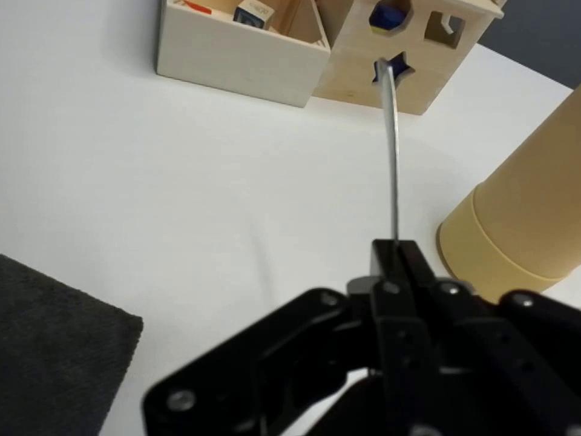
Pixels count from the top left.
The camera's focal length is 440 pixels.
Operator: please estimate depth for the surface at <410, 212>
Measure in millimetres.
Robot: 379 mm.
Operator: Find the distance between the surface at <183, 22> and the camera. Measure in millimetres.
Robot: 336 mm.
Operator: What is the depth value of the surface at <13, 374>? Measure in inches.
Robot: 6.8 in.
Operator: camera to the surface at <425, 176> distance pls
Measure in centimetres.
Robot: 41.9 cm.
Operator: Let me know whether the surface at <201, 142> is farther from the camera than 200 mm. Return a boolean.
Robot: True
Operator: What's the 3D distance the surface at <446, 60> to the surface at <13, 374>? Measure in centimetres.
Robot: 42.2 cm.
